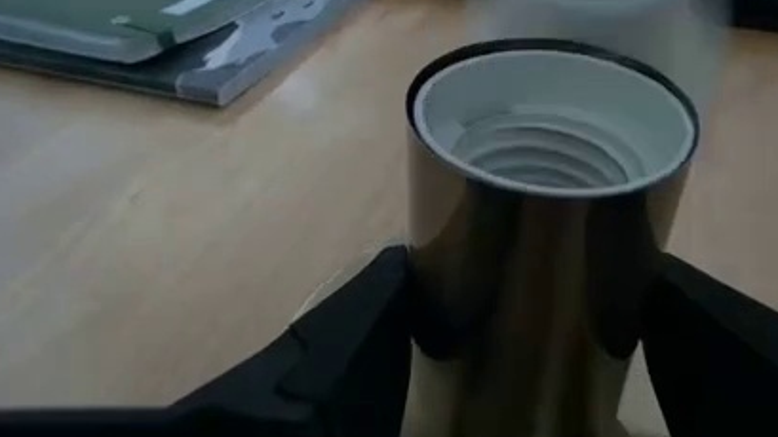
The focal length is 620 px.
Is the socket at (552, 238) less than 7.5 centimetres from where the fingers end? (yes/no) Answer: Yes
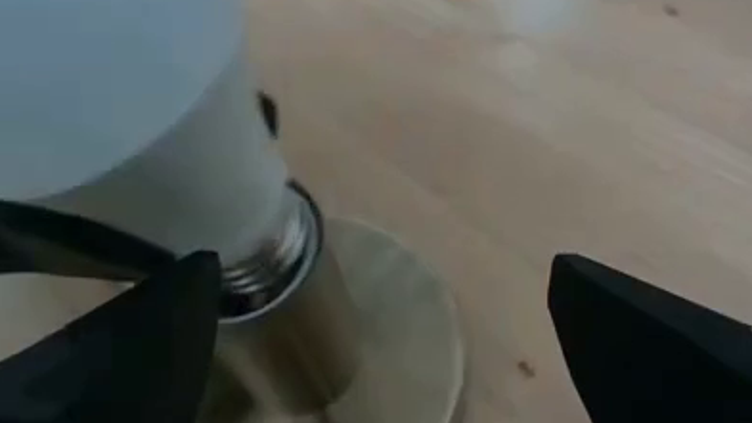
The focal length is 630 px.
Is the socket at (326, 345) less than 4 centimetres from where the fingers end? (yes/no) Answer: No
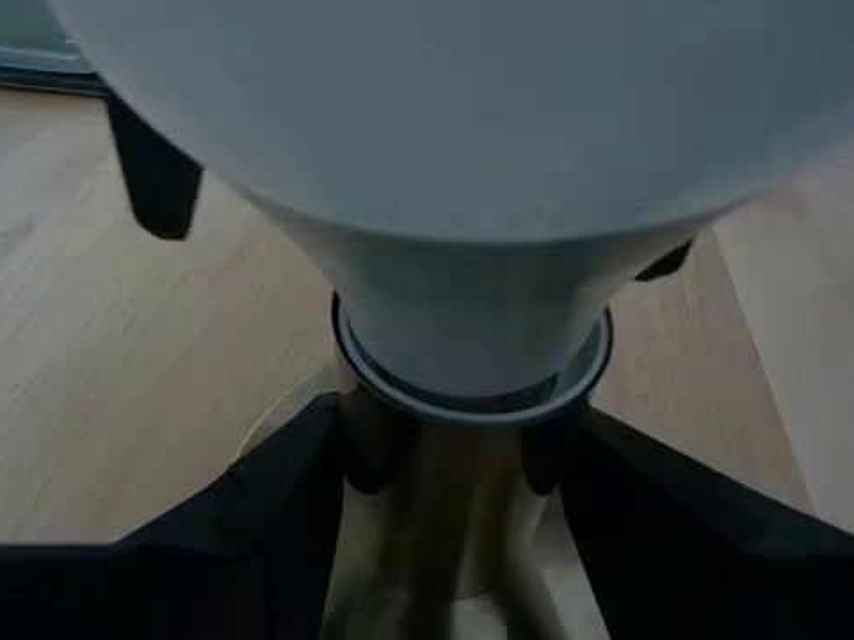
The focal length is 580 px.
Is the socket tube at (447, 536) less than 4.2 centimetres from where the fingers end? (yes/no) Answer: Yes
